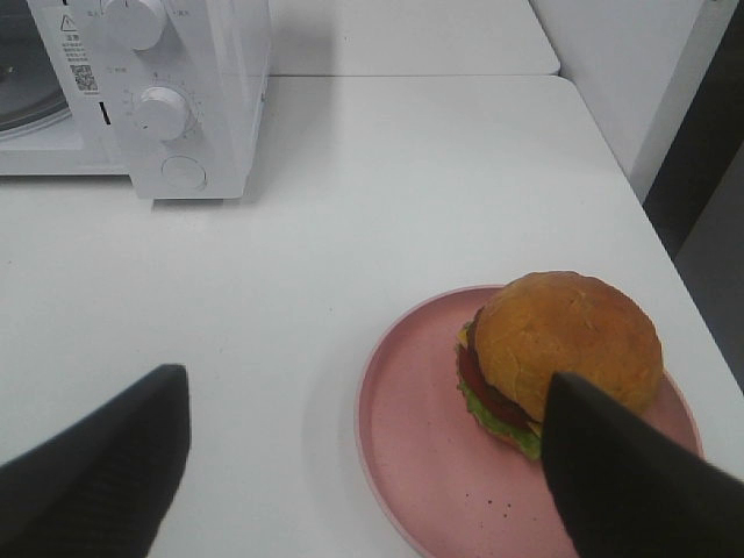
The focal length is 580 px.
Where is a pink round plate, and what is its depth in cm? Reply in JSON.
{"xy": [419, 442], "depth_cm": 36.4}
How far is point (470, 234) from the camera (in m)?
0.51
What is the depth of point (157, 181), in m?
0.50
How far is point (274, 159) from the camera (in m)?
0.58
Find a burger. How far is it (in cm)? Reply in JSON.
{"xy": [558, 350], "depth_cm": 30.6}
